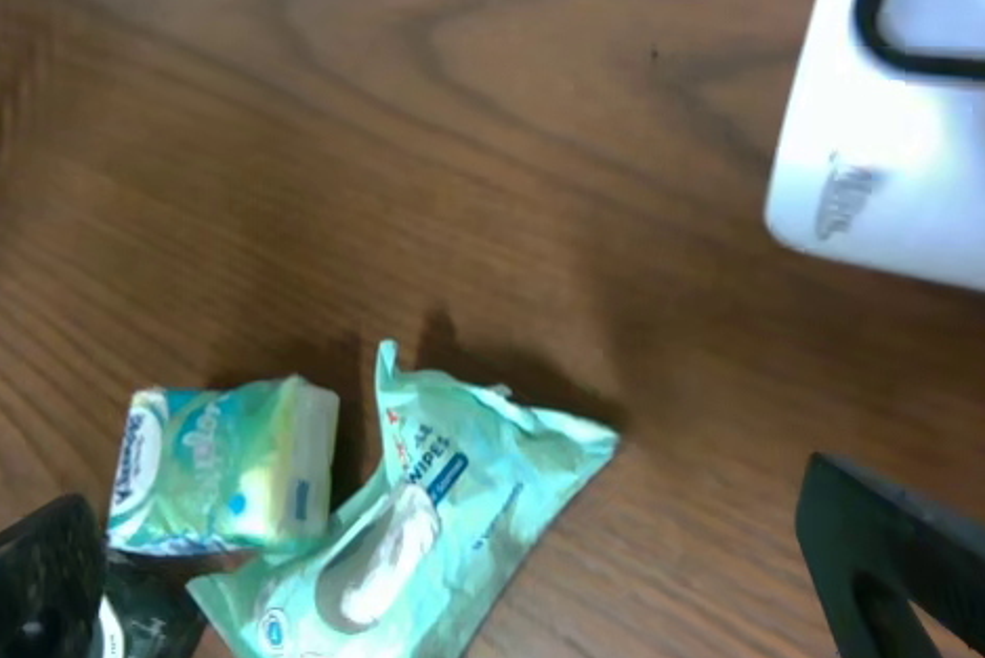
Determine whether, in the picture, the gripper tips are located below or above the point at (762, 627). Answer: Above.
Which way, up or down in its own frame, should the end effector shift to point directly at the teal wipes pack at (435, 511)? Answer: Down.
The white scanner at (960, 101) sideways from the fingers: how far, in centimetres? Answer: 11.5 centimetres to the right.
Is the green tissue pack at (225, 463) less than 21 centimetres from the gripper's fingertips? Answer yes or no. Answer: Yes.
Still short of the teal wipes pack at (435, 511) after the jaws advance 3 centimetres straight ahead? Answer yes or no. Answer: Yes.
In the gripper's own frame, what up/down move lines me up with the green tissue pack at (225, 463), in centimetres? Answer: 6.9 centimetres down.
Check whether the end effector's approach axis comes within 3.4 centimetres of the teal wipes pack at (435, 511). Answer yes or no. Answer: No.
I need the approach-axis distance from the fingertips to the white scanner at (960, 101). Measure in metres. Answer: 0.079 metres.
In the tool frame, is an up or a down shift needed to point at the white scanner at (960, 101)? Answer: Up.
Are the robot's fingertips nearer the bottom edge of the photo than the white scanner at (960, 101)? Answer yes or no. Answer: Yes.
